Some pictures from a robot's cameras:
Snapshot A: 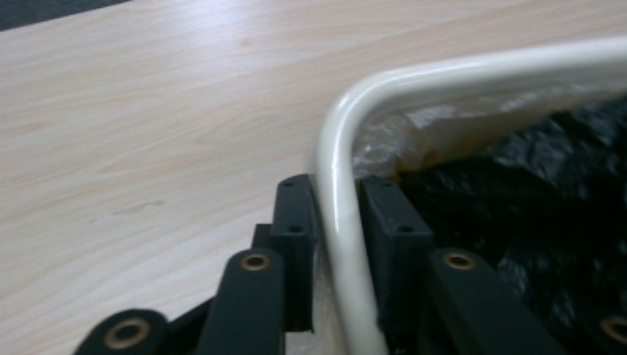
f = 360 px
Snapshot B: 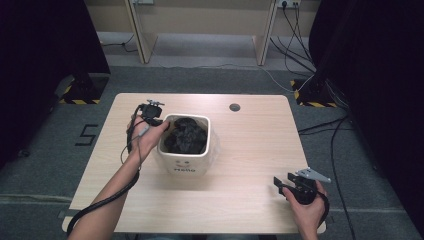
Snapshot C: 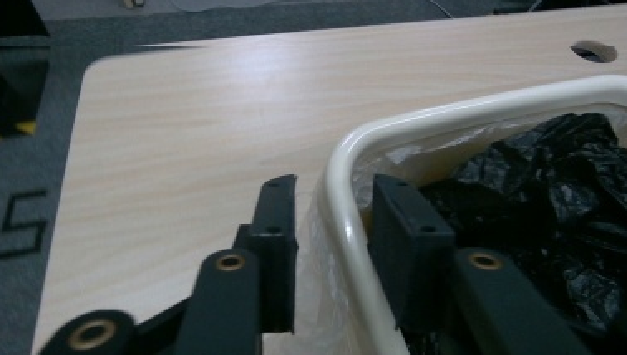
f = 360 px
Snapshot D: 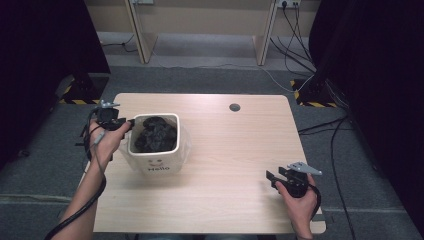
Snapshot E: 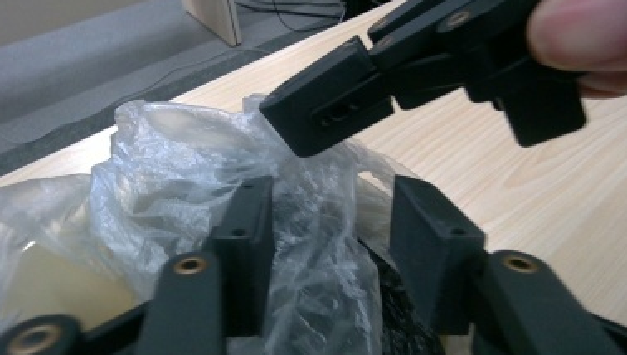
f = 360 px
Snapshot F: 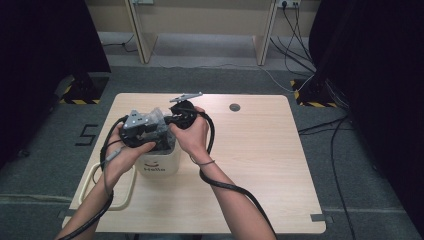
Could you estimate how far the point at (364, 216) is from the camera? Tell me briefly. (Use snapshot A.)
The point at (364, 216) sits about 97mm away.

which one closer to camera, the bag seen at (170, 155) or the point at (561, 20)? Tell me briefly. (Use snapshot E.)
The point at (561, 20) is the nearer one.

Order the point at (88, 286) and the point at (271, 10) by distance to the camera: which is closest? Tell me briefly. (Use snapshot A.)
The point at (88, 286) is closest.

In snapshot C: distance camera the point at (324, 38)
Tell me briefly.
It's about 404mm away.

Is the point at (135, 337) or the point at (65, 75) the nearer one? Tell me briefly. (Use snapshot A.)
The closer one is the point at (135, 337).

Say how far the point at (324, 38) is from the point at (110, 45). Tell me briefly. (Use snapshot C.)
My estimate is 1248mm.

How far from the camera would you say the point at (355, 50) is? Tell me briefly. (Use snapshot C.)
Close to 394mm.

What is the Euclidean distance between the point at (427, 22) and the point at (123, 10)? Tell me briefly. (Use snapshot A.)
My estimate is 273mm.

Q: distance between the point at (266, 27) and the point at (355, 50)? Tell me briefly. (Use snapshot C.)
Just about 1159mm.

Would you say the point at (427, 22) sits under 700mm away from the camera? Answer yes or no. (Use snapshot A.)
Yes.

